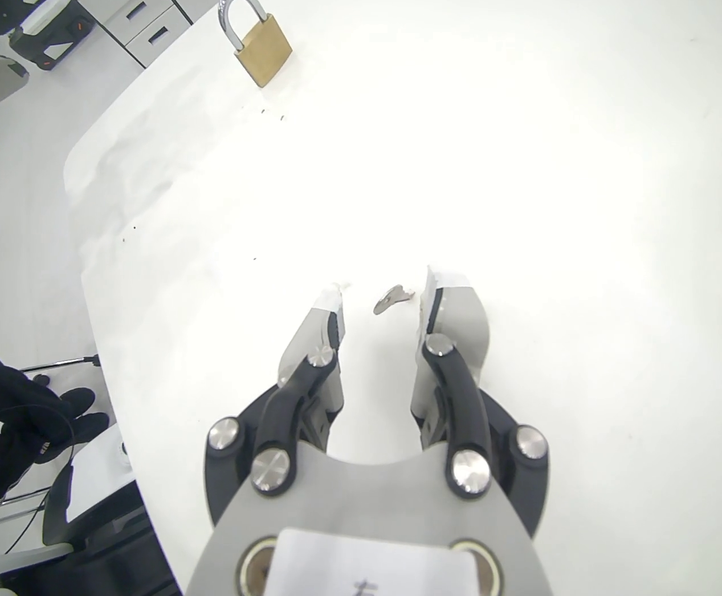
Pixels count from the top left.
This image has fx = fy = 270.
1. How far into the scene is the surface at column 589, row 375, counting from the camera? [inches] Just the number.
5.0
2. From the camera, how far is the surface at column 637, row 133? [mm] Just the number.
134
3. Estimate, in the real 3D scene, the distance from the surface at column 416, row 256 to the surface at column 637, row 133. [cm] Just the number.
14.3
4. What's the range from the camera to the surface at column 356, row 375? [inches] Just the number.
6.3
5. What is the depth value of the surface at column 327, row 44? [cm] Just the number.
21.0
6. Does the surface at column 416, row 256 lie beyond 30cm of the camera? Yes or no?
no
